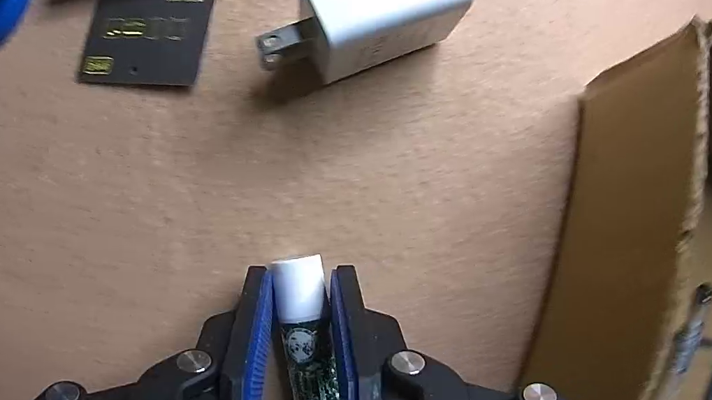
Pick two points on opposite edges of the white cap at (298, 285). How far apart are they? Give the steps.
True size ~ 1.8 cm
Edges: (295, 258), (303, 321)
Apparent size = sqrt((303 - 295)**2 + (321 - 258)**2) = 64 px
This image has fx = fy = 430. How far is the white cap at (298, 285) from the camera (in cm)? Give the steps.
Distance from the camera = focal length * true size / apparent size = 430 * 1.8 / 64 = 12.1 cm
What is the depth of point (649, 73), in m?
0.095
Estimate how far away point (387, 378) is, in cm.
7.5
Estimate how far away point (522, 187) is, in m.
0.136
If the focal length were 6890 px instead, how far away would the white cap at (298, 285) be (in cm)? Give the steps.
Distance from the camera = focal length * true size / apparent size = 6890 * 1.8 / 64 = 193.8 cm
